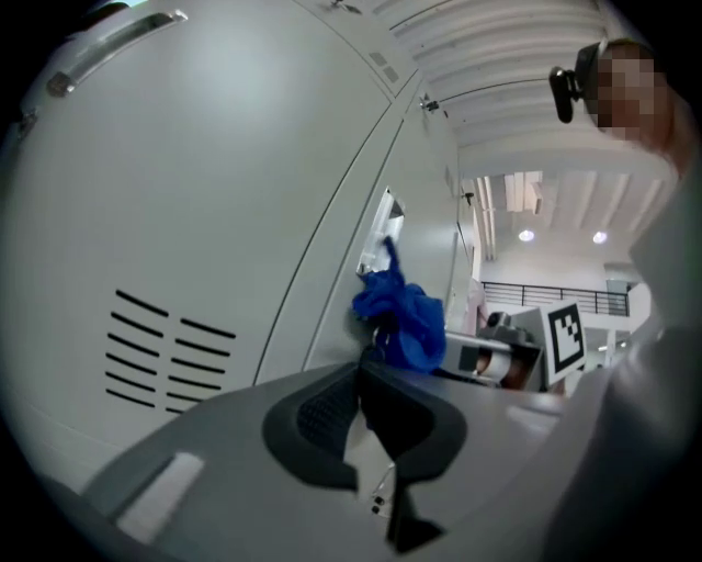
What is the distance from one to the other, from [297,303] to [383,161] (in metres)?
0.164

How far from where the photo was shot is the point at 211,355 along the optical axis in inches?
2.58

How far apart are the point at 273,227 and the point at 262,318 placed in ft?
0.171

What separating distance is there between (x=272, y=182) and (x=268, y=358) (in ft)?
0.341

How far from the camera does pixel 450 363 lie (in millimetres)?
111

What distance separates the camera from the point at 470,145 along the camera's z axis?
1123mm

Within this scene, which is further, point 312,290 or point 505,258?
point 505,258

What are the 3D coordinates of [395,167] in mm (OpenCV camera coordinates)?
(49, -133, 169)

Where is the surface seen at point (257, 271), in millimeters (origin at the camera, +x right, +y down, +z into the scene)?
(-52, -5, 82)

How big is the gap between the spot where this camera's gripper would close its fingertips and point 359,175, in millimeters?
147

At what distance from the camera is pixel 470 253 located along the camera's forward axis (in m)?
0.536

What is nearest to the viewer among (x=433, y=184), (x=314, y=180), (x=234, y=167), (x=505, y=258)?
(x=234, y=167)

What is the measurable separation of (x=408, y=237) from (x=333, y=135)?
136mm

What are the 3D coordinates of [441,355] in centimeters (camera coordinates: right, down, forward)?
(6.2, 5.3, 10.4)

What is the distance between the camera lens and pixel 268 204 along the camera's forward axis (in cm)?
8.3

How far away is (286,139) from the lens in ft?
0.273

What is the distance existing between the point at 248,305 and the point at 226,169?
0.074 meters

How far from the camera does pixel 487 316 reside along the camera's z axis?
3.593ft

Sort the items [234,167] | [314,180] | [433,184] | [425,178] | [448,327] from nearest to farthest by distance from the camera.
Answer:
[234,167]
[314,180]
[425,178]
[433,184]
[448,327]

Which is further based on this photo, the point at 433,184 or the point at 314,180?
the point at 433,184

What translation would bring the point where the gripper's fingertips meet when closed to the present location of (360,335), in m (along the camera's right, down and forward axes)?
(-0.002, -0.005, 0.033)

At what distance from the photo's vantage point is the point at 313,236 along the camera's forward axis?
0.344ft

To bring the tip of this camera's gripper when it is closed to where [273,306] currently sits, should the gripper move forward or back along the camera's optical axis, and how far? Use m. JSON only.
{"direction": "back", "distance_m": 0.020}

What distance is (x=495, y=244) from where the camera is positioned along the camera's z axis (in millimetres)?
4740

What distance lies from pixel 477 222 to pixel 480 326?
4.733 metres

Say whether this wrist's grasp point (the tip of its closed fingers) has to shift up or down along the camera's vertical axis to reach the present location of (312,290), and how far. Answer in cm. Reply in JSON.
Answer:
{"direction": "up", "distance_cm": 4.7}

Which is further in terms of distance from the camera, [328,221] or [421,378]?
[328,221]
